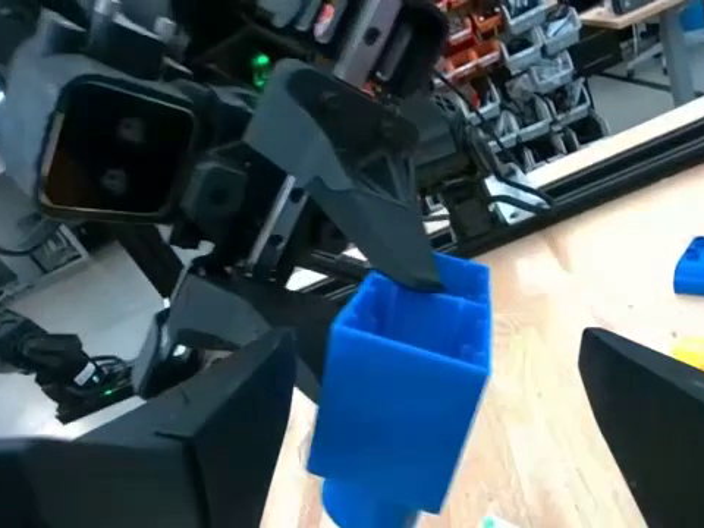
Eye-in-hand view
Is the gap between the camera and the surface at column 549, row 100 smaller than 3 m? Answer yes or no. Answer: yes
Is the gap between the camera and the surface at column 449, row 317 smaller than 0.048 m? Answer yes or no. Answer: no
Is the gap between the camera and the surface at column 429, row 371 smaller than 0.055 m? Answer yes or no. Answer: no
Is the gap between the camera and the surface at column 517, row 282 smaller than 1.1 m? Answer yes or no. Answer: yes
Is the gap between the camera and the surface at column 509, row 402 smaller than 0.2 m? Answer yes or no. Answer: no
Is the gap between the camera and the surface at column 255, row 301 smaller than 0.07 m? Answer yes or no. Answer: no
